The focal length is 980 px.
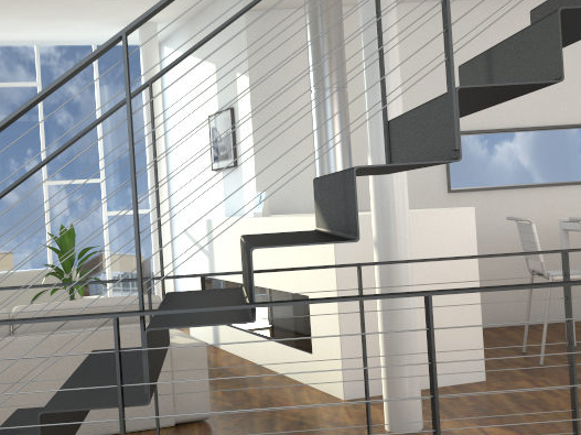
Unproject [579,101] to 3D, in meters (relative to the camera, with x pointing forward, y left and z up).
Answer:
(6.61, -1.94, 0.78)

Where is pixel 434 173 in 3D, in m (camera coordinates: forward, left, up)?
(6.54, -0.96, 0.29)

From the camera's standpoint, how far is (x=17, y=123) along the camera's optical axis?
27.2 feet

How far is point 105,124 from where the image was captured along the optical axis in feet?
28.1

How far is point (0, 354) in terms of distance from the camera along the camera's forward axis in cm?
391

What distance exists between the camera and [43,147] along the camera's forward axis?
8.35 metres

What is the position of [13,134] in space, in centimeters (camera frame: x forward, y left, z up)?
(829, 237, 71)

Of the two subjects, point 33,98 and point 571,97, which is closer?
point 33,98

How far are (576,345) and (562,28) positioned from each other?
3.50 metres

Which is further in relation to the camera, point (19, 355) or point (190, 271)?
point (190, 271)

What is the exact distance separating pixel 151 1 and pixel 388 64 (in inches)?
137

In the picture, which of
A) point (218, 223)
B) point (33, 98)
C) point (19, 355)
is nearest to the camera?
point (33, 98)

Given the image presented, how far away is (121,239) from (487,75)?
6174 millimetres

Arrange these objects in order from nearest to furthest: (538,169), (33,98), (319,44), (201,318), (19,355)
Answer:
(33,98)
(201,318)
(19,355)
(319,44)
(538,169)

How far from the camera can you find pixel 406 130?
9.20 ft

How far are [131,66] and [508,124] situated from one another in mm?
3620

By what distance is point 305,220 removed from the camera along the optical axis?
15.7ft

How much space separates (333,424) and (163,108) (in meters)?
5.16

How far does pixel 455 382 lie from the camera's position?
185 inches

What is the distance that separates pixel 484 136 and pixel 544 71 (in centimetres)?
436

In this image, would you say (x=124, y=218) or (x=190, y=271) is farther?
(x=124, y=218)

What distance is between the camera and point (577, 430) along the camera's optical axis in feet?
10.7

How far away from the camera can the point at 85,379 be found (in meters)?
2.54
